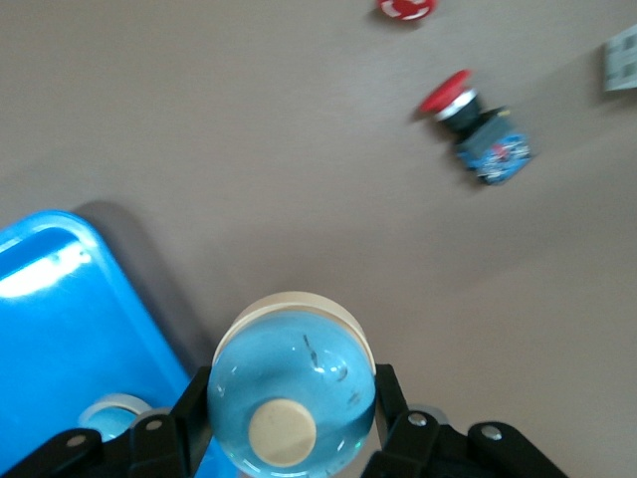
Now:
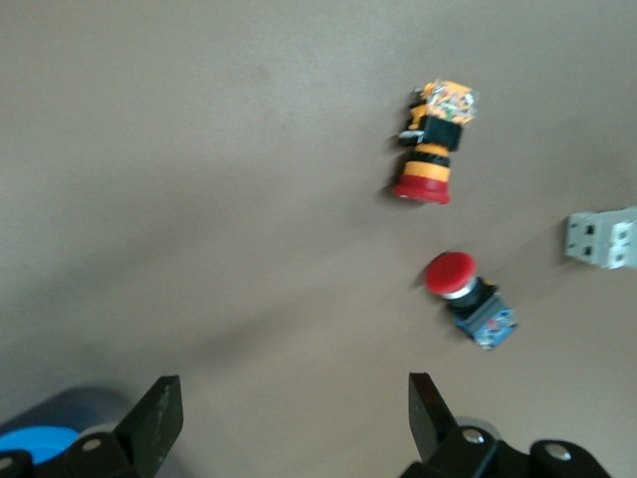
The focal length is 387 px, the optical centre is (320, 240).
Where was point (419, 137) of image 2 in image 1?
out of view
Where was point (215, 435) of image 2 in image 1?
[211, 266]
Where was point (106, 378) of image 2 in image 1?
[117, 195]
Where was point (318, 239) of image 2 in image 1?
[304, 64]
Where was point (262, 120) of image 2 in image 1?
out of view
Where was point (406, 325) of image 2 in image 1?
[405, 164]
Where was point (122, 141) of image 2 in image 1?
out of view
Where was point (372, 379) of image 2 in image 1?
[370, 225]
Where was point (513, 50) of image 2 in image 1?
out of view
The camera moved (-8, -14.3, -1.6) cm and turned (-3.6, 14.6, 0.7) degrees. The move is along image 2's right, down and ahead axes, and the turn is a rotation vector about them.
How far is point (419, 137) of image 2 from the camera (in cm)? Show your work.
In image 1: out of view, so can't triangulate
Depth ~ 24.9 cm
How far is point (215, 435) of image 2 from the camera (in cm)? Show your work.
In image 1: (211, 266)
Lens distortion: small
Without the rotation = (211, 266) rotated by (3.6, -14.6, -0.7) degrees = (94, 245)
Shift in y = 245 - 435 = -190 px
Pixels from centre = 245 - 240 = 5 px
Depth = (focal length * move down - pixels from centre * move ahead) / shift = (387 * (-14.3) - 5 * (-1.6)) / (-190) = (-5534.1 - (-8)) / (-190) = -5526.1 / (-190) = 29.1 cm
